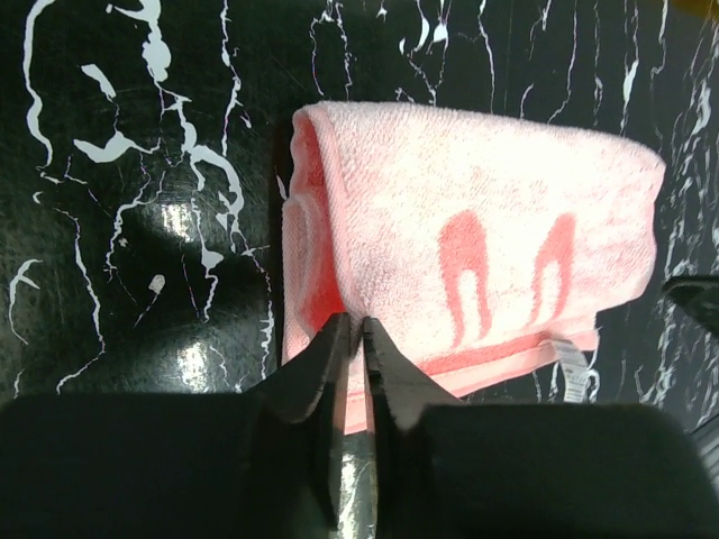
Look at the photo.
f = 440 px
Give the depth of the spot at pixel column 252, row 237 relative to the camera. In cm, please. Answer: approximately 17.3 cm
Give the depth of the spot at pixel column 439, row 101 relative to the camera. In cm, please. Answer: approximately 21.1 cm
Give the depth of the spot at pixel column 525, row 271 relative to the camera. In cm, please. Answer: approximately 23.1 cm
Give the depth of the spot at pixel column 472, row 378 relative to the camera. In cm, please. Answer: approximately 25.1 cm
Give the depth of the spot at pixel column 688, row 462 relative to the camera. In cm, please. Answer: approximately 3.2 cm
